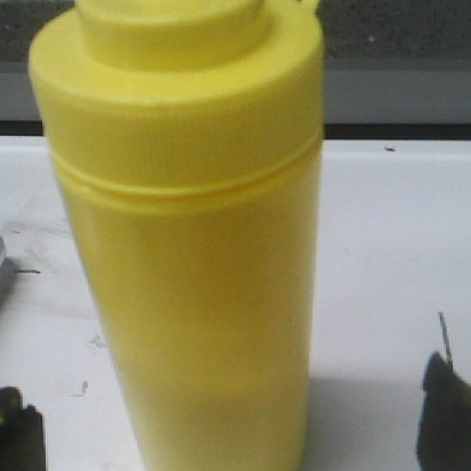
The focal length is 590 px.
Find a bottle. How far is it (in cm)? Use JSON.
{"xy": [179, 96], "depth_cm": 10.4}
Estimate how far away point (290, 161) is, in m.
0.12
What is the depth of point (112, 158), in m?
0.11
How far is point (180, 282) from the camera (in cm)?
12.9
